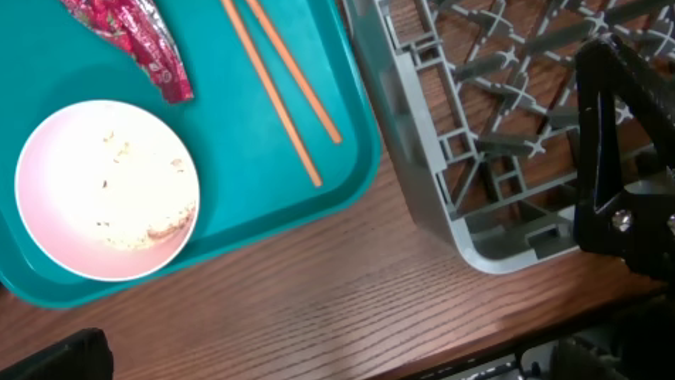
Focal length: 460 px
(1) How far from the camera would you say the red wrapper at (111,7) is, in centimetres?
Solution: 28.9 cm, roughly.
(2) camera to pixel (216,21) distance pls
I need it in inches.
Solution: Looks like 13.0 in.
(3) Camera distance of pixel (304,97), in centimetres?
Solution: 34.0 cm.
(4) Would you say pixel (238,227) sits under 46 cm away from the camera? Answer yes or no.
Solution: yes
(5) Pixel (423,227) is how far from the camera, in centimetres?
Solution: It's roughly 34.7 cm from the lens.
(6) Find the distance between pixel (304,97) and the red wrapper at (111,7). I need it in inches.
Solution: About 5.4 in, straight-line.
